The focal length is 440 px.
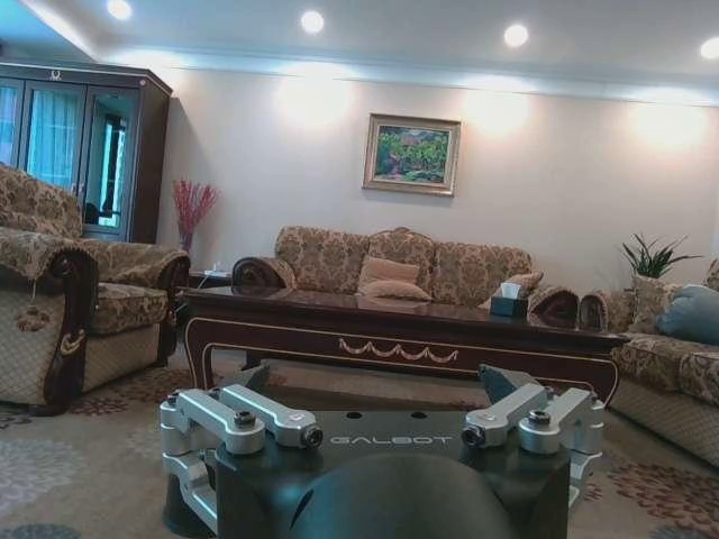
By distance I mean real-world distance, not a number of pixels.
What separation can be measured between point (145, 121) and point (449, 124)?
2.546 meters

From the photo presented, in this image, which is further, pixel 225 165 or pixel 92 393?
pixel 225 165

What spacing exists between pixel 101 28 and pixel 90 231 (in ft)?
6.079

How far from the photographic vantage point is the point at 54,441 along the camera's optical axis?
1430mm

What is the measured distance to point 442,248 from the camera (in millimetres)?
3543

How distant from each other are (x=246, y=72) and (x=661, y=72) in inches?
138.74

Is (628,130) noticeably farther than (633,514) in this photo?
Yes

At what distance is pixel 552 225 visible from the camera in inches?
147.70

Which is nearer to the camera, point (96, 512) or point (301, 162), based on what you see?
point (96, 512)

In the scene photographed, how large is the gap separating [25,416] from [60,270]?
1.844 ft

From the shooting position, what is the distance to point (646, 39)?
321.8 centimetres

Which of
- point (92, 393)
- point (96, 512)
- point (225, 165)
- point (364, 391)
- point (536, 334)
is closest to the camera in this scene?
point (96, 512)

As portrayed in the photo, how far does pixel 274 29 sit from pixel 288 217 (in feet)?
5.030

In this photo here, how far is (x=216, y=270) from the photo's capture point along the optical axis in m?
3.186

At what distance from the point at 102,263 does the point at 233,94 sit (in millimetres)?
2192

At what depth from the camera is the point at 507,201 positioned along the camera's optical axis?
3774 millimetres

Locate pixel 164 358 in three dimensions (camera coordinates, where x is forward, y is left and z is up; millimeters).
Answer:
(2481, 1071, -489)

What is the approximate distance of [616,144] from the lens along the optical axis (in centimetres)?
372.5

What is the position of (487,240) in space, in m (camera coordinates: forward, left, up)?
(3.783, -1.147, 0.274)

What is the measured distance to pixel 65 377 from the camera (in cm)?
165.9

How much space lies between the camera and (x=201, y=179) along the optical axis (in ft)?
12.855

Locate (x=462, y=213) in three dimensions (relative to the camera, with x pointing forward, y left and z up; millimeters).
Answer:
(3796, -937, 508)

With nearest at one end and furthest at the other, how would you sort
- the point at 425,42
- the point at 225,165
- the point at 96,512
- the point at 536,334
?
the point at 96,512
the point at 536,334
the point at 425,42
the point at 225,165
